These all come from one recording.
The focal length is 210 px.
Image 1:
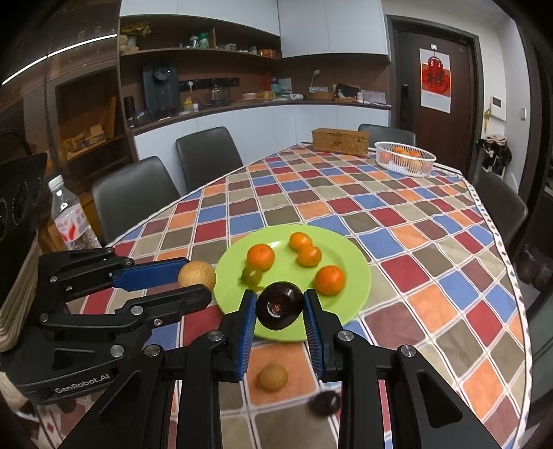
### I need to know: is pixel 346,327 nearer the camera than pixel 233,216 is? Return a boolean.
True

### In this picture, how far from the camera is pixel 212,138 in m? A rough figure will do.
1.07m

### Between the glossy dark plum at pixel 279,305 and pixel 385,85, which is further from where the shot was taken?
Pixel 385,85

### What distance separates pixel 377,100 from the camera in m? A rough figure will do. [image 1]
1.53m

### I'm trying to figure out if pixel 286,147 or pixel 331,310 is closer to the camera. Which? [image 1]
Pixel 331,310

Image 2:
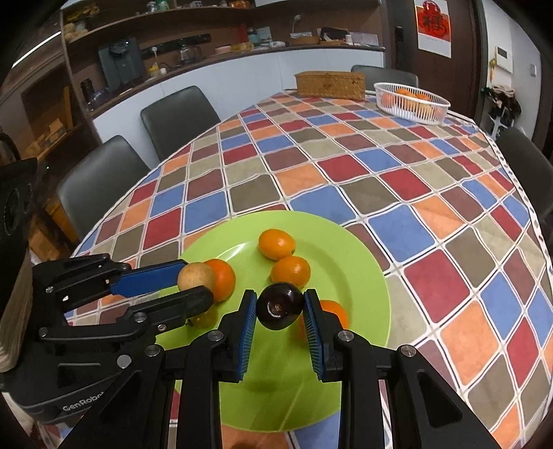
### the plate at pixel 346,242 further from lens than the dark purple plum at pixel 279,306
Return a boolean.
True

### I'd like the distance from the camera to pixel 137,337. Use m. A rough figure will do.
0.07m

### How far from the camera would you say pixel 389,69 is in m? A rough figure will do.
0.71m

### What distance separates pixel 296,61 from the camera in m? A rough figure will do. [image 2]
1.33m

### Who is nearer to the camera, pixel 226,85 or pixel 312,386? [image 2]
Pixel 312,386

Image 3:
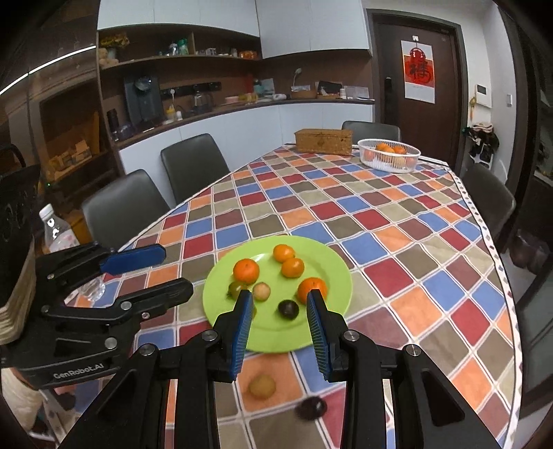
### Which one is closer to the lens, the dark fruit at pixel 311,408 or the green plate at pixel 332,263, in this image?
The dark fruit

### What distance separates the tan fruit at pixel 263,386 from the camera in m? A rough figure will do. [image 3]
0.18m

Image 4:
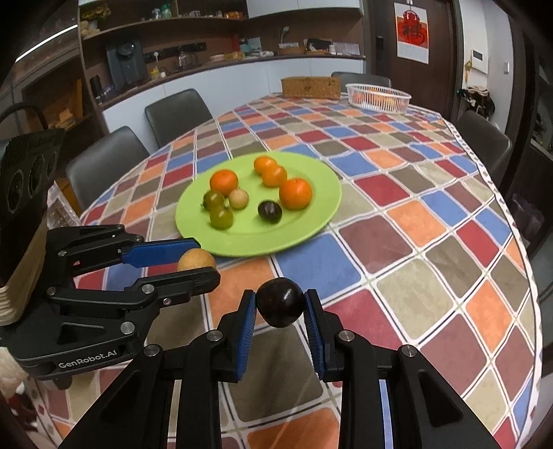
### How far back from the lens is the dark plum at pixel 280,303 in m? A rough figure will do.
0.11m

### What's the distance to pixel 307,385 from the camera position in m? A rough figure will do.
0.13m

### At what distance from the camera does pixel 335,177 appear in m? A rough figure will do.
0.27m

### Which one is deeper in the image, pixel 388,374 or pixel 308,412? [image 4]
Pixel 308,412

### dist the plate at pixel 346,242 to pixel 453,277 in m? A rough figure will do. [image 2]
0.13m

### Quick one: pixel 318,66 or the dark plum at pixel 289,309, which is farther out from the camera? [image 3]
Pixel 318,66

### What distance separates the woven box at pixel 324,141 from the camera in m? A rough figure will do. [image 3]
0.84m

